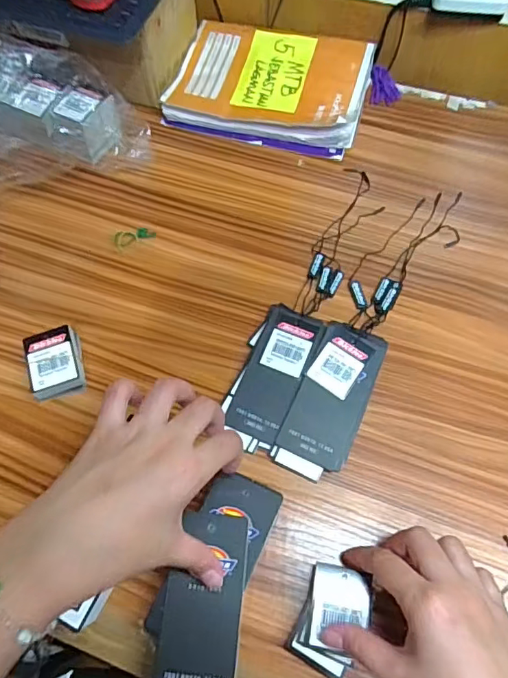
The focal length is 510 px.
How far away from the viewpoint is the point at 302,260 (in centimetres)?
47.0

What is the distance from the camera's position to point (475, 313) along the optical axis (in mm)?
441

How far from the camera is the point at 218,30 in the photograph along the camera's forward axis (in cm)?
58.3

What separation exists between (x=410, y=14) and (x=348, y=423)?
0.43m

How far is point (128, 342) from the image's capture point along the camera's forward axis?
1.472ft

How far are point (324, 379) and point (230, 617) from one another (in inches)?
7.11

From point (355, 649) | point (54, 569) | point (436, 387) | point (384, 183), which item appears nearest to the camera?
point (54, 569)

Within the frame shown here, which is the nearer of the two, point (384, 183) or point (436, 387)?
point (436, 387)

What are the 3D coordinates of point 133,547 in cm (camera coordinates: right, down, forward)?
(-6.2, 10.7, 26.0)

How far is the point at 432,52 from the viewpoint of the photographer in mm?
542

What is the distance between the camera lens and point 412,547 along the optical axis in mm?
317

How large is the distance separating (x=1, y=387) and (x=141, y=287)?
0.15 metres

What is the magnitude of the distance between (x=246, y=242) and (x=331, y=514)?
258 mm

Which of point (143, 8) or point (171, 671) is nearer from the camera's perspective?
point (171, 671)

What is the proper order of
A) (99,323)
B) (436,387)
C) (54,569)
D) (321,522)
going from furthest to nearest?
(99,323) > (436,387) > (321,522) > (54,569)

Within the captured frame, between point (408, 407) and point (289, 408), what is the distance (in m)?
0.10

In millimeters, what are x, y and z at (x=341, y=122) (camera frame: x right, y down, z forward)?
(88, -218, 511)

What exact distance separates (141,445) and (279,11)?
1.705 feet

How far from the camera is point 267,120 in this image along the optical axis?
1.769 ft

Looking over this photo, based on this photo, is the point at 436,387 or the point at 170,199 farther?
the point at 170,199

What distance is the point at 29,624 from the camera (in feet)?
0.75

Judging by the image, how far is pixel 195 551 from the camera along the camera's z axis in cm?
30.6

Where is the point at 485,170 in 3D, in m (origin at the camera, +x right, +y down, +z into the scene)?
(0.233, -0.170, 0.512)
